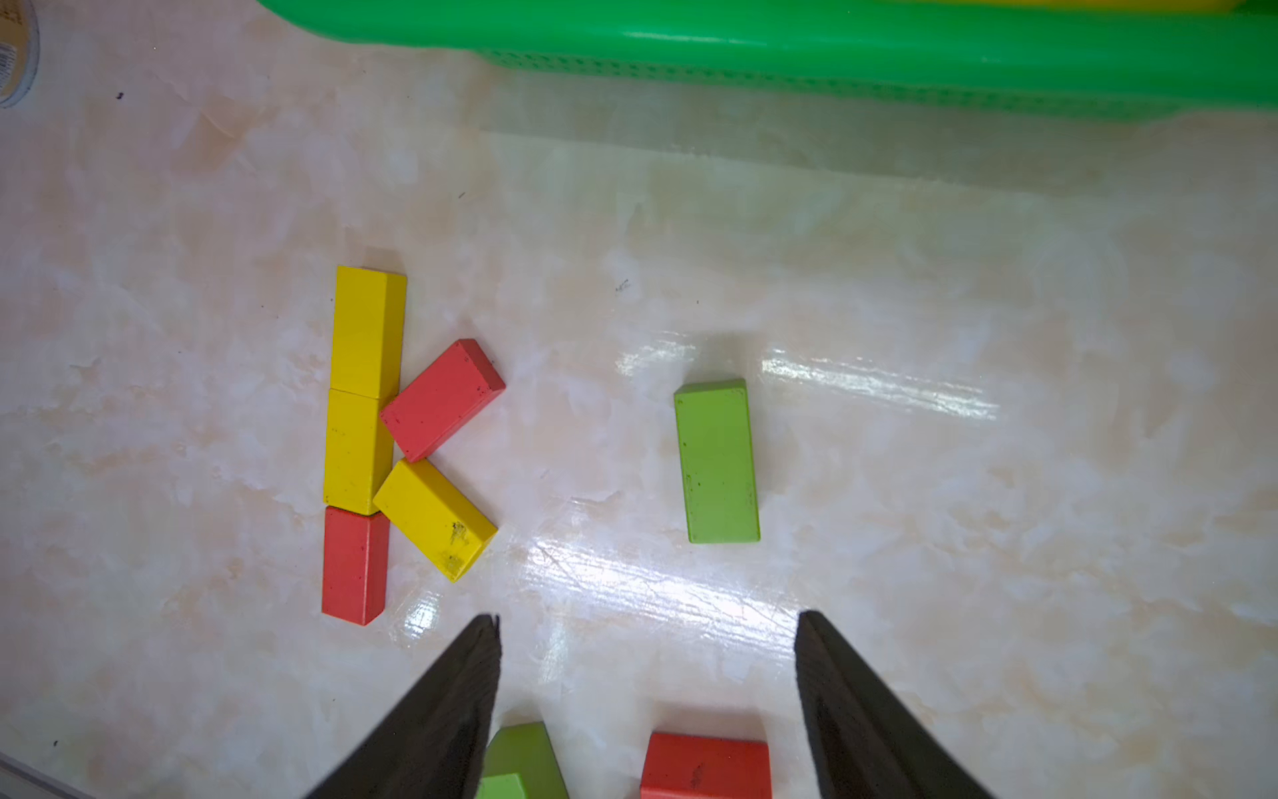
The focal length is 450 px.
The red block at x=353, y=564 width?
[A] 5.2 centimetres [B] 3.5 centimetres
[B]
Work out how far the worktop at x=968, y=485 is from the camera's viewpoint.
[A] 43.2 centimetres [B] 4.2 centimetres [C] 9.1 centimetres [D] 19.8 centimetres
[D]
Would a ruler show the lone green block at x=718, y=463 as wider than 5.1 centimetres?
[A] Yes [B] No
[B]
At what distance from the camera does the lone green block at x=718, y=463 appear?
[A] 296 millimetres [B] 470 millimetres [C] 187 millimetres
[C]
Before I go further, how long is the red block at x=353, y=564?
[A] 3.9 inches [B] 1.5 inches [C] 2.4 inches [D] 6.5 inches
[C]
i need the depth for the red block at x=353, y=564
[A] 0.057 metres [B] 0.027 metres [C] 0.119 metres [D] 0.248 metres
[D]
